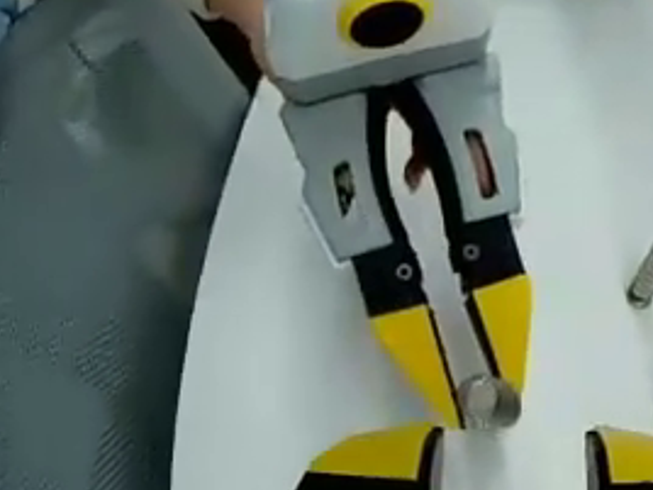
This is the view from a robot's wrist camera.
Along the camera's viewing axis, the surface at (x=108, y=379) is 28.6 centimeters out.
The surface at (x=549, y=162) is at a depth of 32.3 centimeters.
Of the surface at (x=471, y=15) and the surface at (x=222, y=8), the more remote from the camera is the surface at (x=222, y=8).
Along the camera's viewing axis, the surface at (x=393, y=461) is 9.5 centimeters out.
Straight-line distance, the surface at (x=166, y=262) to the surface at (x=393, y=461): 28.4 centimeters.
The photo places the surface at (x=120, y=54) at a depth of 32.9 centimeters.
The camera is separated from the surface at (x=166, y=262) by 34.9 centimeters.
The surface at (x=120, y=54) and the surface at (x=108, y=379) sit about 20.8 centimeters from each other.
